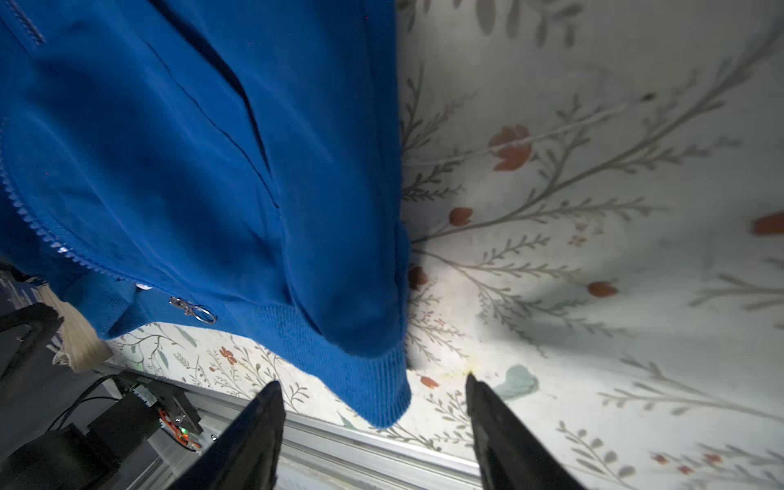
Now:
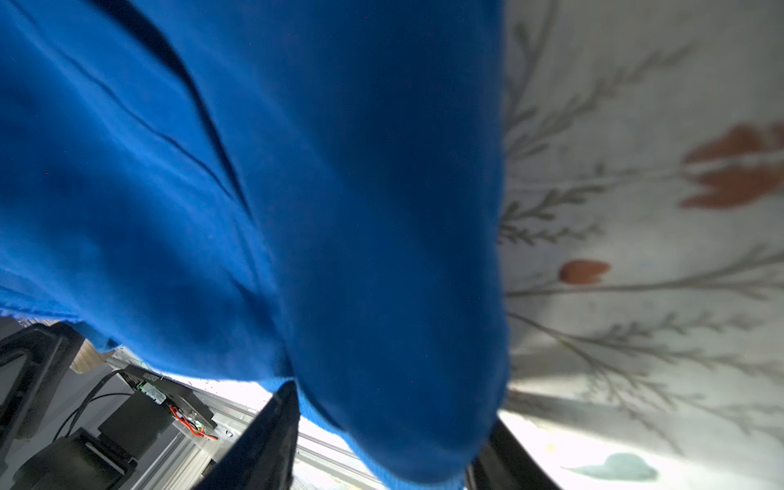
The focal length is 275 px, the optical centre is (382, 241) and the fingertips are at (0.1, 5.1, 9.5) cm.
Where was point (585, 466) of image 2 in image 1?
[496, 386]
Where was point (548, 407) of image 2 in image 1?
[462, 332]
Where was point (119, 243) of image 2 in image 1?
[177, 201]
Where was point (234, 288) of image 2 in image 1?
[250, 235]
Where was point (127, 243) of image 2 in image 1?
[183, 202]
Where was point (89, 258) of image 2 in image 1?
[159, 208]
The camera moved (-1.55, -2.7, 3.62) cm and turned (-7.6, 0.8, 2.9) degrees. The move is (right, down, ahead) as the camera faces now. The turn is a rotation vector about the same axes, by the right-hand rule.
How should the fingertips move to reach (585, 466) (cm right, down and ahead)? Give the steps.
Same point in image 1: (496, 386)
Lens distortion: small
Without the rotation = (496, 386) rotated by (7.6, -0.8, -2.9) degrees = (491, 336)
Shift in y = 336 - 466 = -130 px
Pixels from centre = 336 - 241 = 95 px
Depth = (focal length * move down - pixels from centre * move ahead) / shift = (275 * (-2.7) - 95 * 3.62) / (-130) = (-742.5 - 343.9) / (-130) = -1086.4 / (-130) = 8.4 cm
Right of the camera ~ 6.2 cm
Down from the camera ~ 6.4 cm
Offset = (right, down, depth) - fingertips = (6.2, 6.4, 8.4) - (0.1, 5.1, 9.5) = (6.1, 1.3, -1.1) cm
Would the fingertips close on that exact spot? no
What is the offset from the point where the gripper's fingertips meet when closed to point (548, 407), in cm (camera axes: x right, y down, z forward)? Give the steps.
Same point in image 1: (462, 332)
Lens distortion: small
Without the rotation = (462, 332) rotated by (7.6, -0.8, -2.9) degrees = (459, 289)
Shift in y = 289 - 407 = -118 px
Pixels from centre = 289 - 241 = 48 px
Depth = (focal length * move down - pixels from centre * move ahead) / shift = (275 * (-2.7) - 48 * 3.62) / (-118) = (-742.5 - 173.76) / (-118) = -916.26 / (-118) = 7.8 cm
Right of the camera ~ 4.7 cm
Down from the camera ~ 4.4 cm
Offset = (right, down, depth) - fingertips = (4.7, 4.4, 7.8) - (0.1, 5.1, 9.5) = (4.6, -0.7, -1.7) cm
Would the fingertips close on that exact spot? maybe
